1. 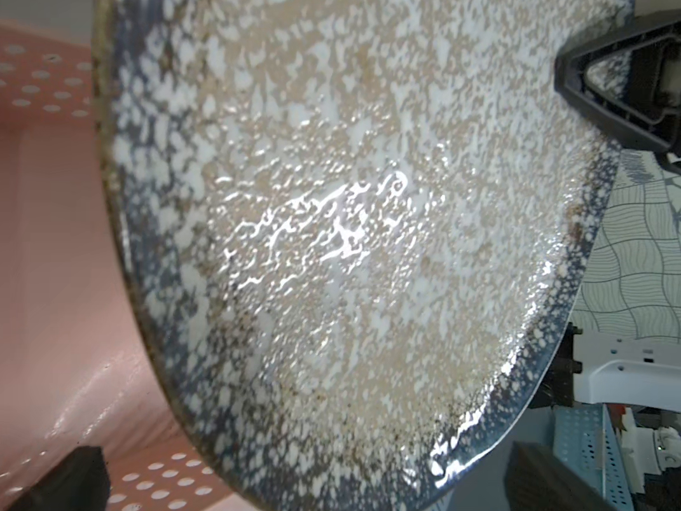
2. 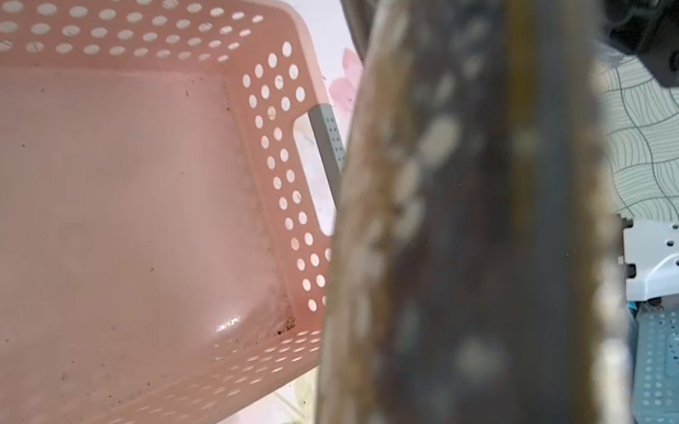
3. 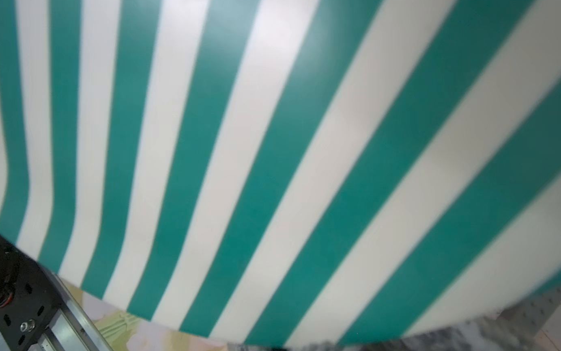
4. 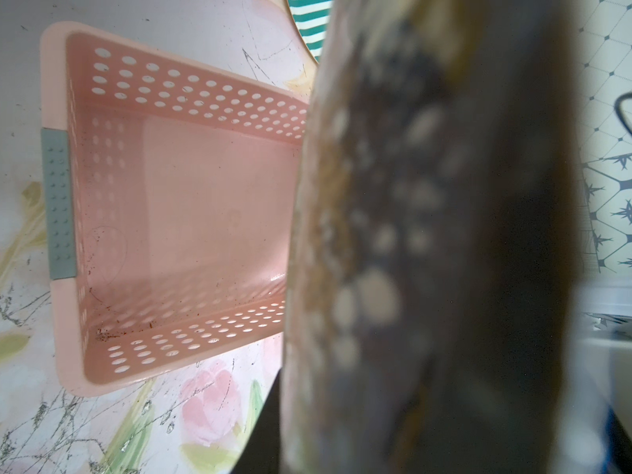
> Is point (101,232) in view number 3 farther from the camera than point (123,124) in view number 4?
no
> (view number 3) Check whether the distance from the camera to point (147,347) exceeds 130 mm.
yes
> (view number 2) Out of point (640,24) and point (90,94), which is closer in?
point (640,24)
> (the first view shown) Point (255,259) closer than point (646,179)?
yes
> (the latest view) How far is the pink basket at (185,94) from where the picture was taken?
around 232 mm
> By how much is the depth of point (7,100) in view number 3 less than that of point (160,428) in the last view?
169 mm
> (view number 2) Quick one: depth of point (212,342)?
around 326 mm
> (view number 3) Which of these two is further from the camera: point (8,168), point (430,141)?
point (8,168)
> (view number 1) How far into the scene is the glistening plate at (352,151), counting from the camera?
around 126 mm
